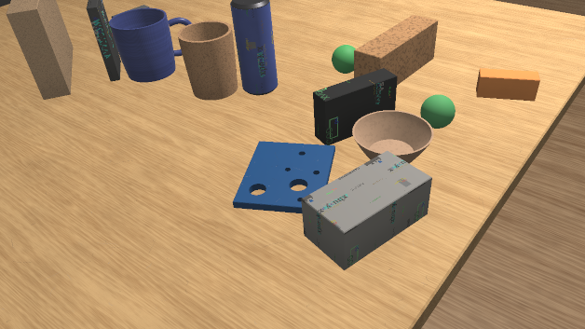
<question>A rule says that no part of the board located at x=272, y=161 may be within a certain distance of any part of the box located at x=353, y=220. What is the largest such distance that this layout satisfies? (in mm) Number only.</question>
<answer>12</answer>
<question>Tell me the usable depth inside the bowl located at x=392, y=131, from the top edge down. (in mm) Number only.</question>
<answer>30</answer>
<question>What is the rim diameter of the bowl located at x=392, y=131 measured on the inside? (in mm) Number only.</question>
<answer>89</answer>
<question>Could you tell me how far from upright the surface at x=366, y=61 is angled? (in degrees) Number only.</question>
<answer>0</answer>
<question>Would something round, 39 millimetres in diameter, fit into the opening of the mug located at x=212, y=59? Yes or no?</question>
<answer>Yes.</answer>
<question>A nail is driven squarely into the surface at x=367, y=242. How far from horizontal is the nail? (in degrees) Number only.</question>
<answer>0</answer>
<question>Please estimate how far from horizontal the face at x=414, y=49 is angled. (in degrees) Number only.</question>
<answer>90</answer>
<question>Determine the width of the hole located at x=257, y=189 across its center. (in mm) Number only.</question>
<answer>19</answer>
